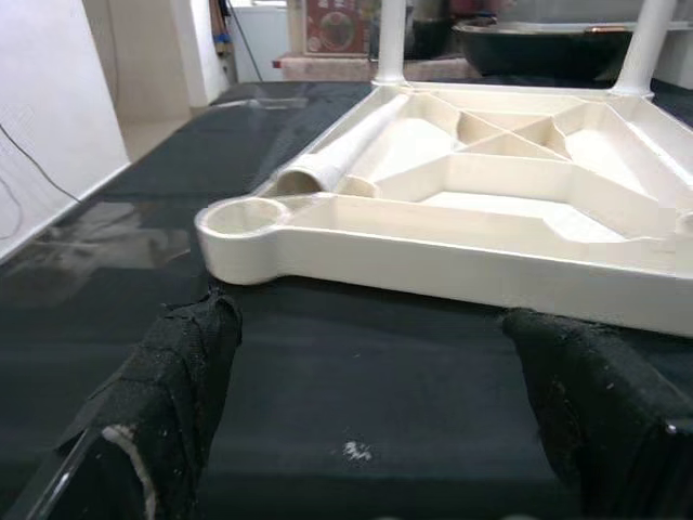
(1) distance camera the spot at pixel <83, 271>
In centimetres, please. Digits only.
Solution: 29.0
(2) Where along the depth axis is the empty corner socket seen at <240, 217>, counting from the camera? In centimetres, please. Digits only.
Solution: 28.5
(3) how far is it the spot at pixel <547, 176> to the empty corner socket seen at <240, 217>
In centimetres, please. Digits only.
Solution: 23.3
